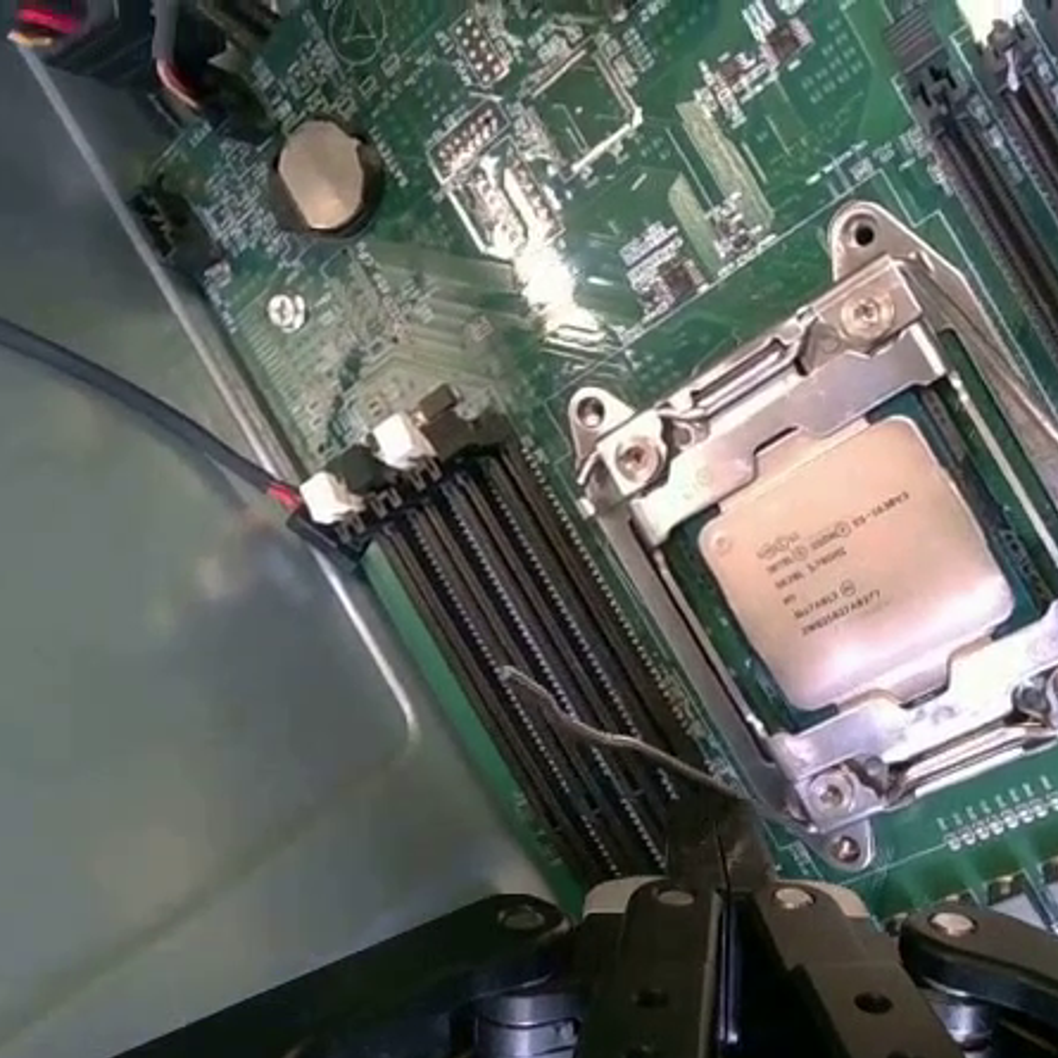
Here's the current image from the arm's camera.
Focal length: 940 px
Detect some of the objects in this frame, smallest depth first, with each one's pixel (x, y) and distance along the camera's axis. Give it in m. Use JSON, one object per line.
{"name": "metal CPU socket", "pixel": [854, 564], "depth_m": 0.157}
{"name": "black memory slot", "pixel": [519, 488], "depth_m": 0.179}
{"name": "black memory slot", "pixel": [533, 605], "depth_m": 0.182}
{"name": "black memory slot", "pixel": [512, 633], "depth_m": 0.186}
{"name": "black memory slot", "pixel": [471, 595], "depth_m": 0.187}
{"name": "black cable", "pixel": [555, 714], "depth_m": 0.187}
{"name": "black memory slot", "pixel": [455, 633], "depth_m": 0.189}

